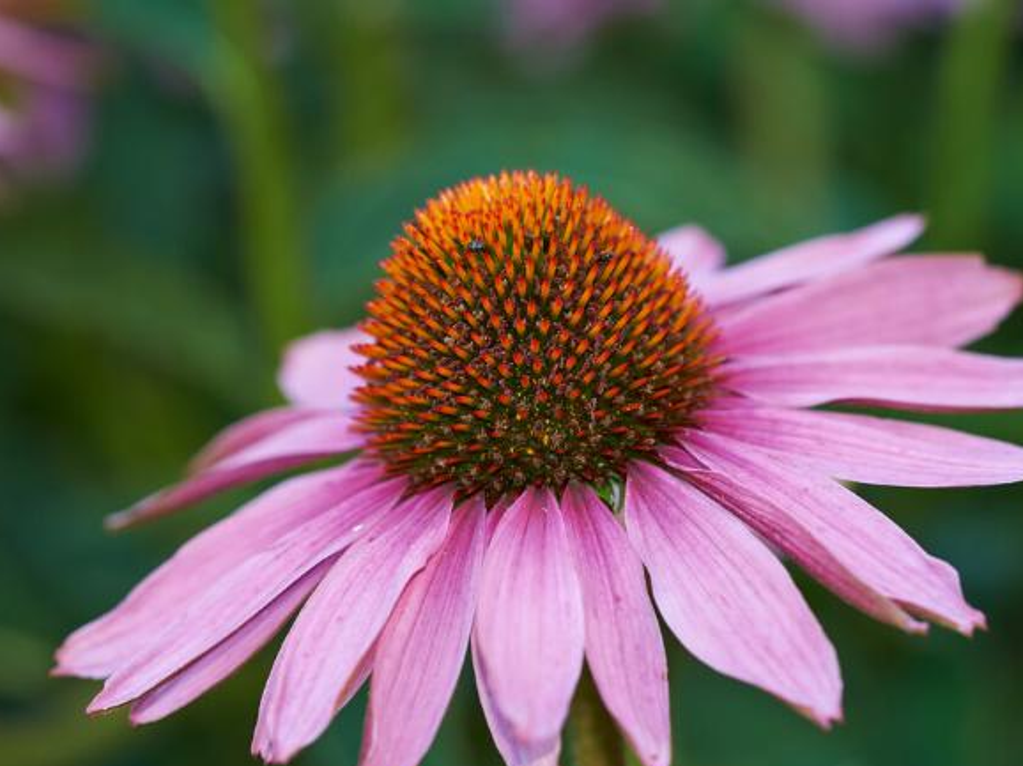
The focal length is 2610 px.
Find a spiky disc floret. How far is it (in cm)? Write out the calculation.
Pixel: (526, 342)
Endpoints: (360, 370), (703, 314)
Size in the image = sqrt((703 - 360)^2 + (370 - 314)^2) = 348 px
Actual size ≈ 3.2 cm
Distance from the camera = focal length * actual size / size in the image = 2610 * 3.2 / 348 = 24.0 cm
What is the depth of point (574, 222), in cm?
24.8
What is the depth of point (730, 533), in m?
0.213
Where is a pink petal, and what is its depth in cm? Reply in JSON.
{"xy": [903, 377], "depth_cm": 23.2}
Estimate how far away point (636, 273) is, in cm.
24.7
